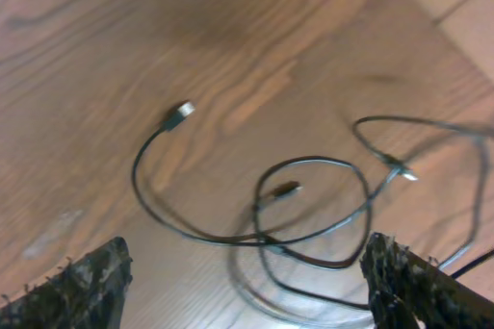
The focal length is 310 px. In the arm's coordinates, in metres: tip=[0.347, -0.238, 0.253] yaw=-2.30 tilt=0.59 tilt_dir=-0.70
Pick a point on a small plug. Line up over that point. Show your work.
Small plug: pixel (182, 111)
Going straight down, the gripper lands at: (247, 221)
Error right in the picture ≈ -0.076 m
Error up in the picture ≈ 0.127 m
Picture right, in the arm's axes = (cos(yaw), sin(yaw)) = (cos(-2.30), sin(-2.30)) = (-0.666, -0.746)
Picture up, in the arm's axes = (-sin(yaw), cos(yaw)) = (0.746, -0.666)
Move = error right × picture right + error up × picture up = -0.076 × (-0.666, -0.746) + 0.127 × (0.746, -0.666) = (0.145, -0.028) m
New position = tip + move = (0.347, -0.238) + (0.145, -0.028) = (0.492, -0.266) m
Length of the move = √(0.145² + (-0.028)²) = 0.148 m
Lined up already (within 0.02 m)? 0.148 ≥ 0.02, so no
